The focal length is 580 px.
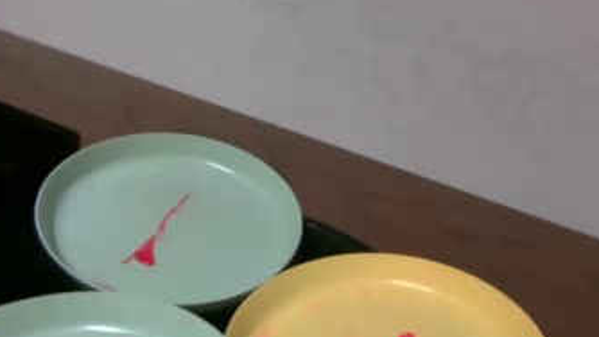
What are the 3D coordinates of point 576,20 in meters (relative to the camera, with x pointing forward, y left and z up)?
(0.526, -0.248, 0.132)

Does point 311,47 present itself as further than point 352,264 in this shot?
Yes

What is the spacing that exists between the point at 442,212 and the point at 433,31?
18.0cm

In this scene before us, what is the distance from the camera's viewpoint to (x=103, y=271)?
37.6cm

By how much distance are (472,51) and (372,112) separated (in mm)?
124

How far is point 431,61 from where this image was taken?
0.598 meters

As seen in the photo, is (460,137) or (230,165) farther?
(460,137)

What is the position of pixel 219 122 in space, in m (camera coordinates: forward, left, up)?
(0.694, 0.093, 0.052)

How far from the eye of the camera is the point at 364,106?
647 millimetres

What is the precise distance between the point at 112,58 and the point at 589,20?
57.7 cm

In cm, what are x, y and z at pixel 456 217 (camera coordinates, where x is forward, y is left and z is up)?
(56.4, -15.4, -4.9)

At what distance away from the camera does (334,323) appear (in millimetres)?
362

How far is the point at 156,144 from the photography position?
18.97 inches

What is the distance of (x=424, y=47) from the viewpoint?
1.957 feet

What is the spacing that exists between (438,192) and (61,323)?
408mm

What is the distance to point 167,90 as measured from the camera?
0.763 meters

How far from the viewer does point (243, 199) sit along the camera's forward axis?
461 millimetres

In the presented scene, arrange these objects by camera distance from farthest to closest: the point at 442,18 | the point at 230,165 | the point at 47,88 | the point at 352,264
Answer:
the point at 47,88 > the point at 442,18 > the point at 230,165 > the point at 352,264

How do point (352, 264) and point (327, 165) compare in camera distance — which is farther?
point (327, 165)

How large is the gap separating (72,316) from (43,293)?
5.7 centimetres

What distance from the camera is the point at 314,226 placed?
46.2 cm

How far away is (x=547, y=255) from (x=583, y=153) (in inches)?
4.28

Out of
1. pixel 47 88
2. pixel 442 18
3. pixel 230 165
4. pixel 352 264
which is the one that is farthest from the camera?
pixel 47 88
